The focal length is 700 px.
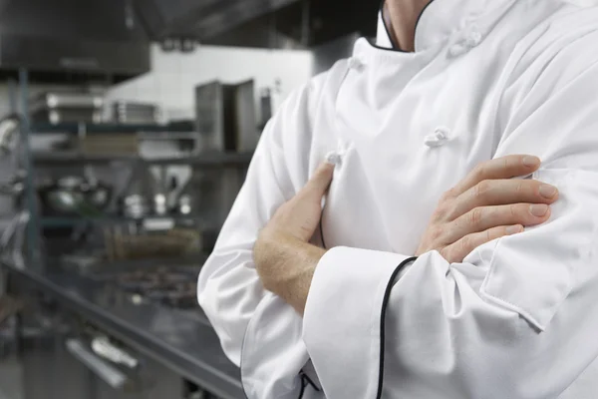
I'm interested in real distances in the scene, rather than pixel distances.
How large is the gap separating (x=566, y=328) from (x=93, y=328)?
164 cm

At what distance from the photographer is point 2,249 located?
11.5 ft

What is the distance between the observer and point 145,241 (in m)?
2.62

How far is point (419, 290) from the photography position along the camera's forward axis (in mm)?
681

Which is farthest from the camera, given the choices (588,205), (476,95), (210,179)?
(210,179)

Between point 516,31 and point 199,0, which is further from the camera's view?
point 199,0

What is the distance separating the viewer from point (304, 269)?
32.7 inches

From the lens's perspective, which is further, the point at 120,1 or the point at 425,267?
the point at 120,1

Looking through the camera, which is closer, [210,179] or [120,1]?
[210,179]

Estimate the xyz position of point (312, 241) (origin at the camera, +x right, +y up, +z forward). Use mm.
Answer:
(19, -61, 1007)

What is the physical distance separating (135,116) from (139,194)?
339 mm

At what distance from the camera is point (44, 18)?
115 inches

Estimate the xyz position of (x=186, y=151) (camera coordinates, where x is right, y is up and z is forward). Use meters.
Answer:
(-0.39, 0.17, 2.41)

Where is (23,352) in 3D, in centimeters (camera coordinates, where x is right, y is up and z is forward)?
(-117, -65, 296)

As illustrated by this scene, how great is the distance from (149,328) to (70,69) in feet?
5.84

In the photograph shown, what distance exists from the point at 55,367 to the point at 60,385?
0.09 meters

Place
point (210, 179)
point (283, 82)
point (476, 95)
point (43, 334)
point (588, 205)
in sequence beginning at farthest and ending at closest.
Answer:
point (43, 334) > point (210, 179) > point (283, 82) > point (476, 95) > point (588, 205)

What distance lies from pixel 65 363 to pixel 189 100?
991 mm

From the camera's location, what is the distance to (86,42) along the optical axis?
2.98m

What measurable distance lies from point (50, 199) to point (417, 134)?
104 inches

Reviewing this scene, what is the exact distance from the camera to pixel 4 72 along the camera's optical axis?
12.9 ft

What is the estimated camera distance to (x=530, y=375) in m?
0.66

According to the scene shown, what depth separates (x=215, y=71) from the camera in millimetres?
2217
